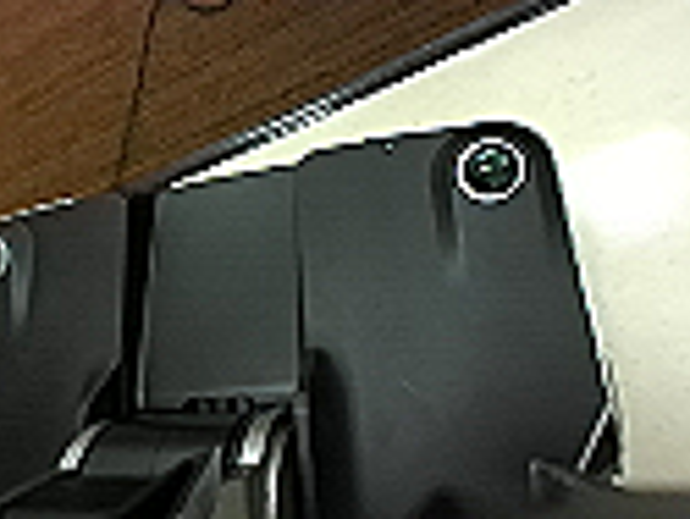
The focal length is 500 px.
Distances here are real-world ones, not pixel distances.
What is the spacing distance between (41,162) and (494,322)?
830mm

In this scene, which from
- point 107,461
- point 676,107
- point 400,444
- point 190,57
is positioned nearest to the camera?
point 107,461

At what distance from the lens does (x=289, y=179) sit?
48.3 centimetres

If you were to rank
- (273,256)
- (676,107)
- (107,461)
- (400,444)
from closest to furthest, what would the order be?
(107,461) → (400,444) → (273,256) → (676,107)

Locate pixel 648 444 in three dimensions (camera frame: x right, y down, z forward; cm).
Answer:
(36.4, 22.3, 62.9)

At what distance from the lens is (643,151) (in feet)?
2.227

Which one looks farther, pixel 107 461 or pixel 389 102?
pixel 389 102

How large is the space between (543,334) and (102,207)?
449mm

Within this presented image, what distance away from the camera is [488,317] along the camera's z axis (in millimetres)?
406

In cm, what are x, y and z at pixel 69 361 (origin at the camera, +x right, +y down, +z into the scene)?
(-28.0, 10.4, 48.7)

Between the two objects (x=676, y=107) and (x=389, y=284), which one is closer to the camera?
(x=389, y=284)

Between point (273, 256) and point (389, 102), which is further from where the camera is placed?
point (389, 102)

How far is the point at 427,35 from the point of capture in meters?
0.736

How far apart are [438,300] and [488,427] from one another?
10.3 cm

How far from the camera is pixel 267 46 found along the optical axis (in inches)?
31.06

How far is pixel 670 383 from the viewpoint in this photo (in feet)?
2.085

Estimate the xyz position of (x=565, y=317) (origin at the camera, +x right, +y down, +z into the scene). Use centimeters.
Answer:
(16.9, 4.5, 39.7)

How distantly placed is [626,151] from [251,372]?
56.3cm

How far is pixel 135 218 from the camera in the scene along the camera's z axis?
1.723 feet

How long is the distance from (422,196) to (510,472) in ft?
0.745

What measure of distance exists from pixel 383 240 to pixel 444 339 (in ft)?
0.321

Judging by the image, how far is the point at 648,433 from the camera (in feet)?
2.071

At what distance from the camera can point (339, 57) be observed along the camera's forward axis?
0.760m
